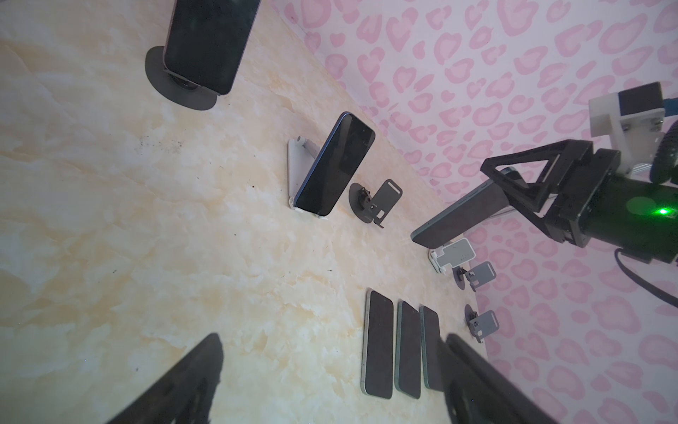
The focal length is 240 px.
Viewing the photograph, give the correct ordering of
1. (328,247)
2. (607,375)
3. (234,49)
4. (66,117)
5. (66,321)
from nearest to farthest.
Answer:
(66,321)
(66,117)
(234,49)
(328,247)
(607,375)

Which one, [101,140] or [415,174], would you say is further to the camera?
[415,174]

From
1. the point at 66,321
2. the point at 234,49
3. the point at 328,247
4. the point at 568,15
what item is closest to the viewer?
the point at 66,321

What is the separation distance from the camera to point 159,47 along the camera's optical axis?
30.1 centimetres

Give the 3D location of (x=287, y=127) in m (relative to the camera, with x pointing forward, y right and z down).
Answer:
(0.427, -0.076, -0.142)

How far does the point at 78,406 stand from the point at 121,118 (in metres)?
0.24

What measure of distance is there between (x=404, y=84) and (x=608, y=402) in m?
0.90

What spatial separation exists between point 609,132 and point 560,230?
0.336 feet

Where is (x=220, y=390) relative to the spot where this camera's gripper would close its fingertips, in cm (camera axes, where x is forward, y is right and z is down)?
(13.7, -10.6, 11.1)

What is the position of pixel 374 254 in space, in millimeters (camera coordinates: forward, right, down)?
(484, 91, 82)

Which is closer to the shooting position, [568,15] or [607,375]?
[568,15]

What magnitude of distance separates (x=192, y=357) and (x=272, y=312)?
22.8 centimetres

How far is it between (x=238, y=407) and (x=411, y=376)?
32.1cm

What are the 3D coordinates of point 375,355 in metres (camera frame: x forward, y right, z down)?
(0.383, 0.074, 0.216)

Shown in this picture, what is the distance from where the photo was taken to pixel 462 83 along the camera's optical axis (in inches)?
24.58

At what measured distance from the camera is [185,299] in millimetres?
236

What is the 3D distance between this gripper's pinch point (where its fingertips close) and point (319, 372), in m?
0.26

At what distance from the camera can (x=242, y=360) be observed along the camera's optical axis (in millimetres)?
253

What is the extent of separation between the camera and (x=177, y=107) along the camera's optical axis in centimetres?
29.4

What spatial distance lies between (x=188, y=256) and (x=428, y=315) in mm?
503

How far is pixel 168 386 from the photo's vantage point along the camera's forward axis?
66mm

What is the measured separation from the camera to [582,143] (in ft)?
0.70

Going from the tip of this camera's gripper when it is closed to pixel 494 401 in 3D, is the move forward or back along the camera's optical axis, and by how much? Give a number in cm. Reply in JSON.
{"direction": "back", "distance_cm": 2.8}

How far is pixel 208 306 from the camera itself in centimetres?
24.7

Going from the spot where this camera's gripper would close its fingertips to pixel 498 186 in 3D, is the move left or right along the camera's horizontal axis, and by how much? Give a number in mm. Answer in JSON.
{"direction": "right", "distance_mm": 209}

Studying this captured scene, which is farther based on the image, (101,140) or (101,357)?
(101,140)

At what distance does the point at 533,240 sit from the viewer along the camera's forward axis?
0.83m
